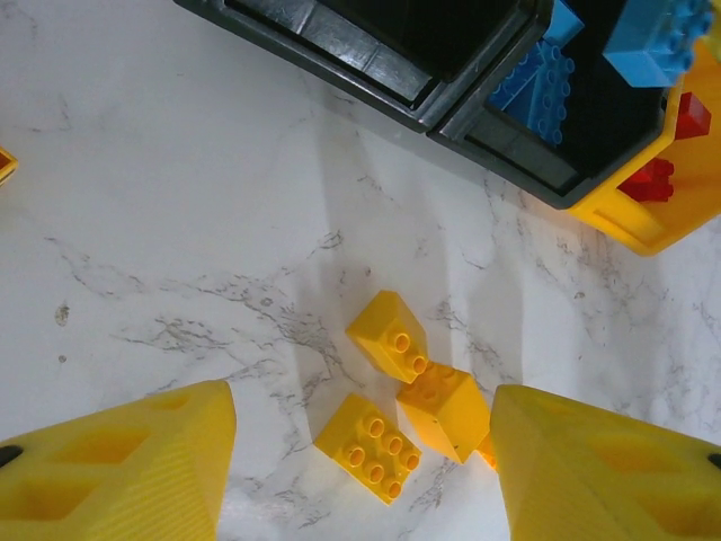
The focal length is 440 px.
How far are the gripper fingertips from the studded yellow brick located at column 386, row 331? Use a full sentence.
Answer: The gap from the gripper tips to the studded yellow brick located at column 386, row 331 is around 11.1 cm.
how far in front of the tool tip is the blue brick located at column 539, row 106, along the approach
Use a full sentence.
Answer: Ignoring sideways offset, the blue brick located at column 539, row 106 is ahead of the fingertips along the approach axis by 21.8 cm.
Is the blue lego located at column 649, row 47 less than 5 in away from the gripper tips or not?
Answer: no
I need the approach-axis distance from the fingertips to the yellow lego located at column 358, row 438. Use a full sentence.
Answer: Moving straight along its axis, the tool tip reaches the level of the yellow lego located at column 358, row 438 after 7.4 cm.
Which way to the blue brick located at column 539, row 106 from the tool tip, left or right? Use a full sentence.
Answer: Compared with the jaws, the blue brick located at column 539, row 106 is off to the right.
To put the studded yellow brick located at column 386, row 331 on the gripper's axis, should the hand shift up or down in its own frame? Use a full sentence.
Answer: In the gripper's own frame, pointing straight at the studded yellow brick located at column 386, row 331 requires the gripper to move down.
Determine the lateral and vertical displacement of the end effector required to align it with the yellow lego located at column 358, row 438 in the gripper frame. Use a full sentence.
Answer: Aligning the claw with the yellow lego located at column 358, row 438 in the gripper's frame takes 0.2 cm to the left and 10.1 cm down.
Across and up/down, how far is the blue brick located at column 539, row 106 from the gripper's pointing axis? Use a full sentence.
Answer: The alignment correction needed for the blue brick located at column 539, row 106 in the gripper frame is 10.6 cm to the right and 2.7 cm up.
